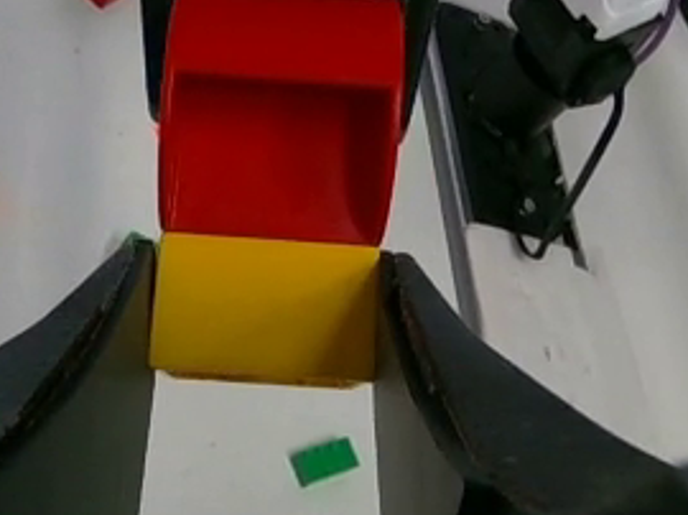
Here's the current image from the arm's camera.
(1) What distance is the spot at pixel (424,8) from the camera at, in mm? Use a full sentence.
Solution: The distance between the lens and the spot at pixel (424,8) is 156 mm.
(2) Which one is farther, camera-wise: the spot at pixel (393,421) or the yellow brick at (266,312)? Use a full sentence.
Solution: Between the spot at pixel (393,421) and the yellow brick at (266,312), the more distant from the lens is the yellow brick at (266,312).
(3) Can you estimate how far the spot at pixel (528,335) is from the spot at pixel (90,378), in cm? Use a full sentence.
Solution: Measured in 3D, the distance from the spot at pixel (90,378) to the spot at pixel (528,335) is 55.3 cm.
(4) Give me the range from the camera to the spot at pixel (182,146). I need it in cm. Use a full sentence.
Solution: The camera is separated from the spot at pixel (182,146) by 13.6 cm.
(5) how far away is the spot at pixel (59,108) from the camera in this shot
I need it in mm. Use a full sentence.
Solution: In this image, the depth of the spot at pixel (59,108) is roughly 534 mm.
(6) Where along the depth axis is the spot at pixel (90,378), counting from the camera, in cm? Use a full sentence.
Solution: The distance between the lens and the spot at pixel (90,378) is 9.9 cm.
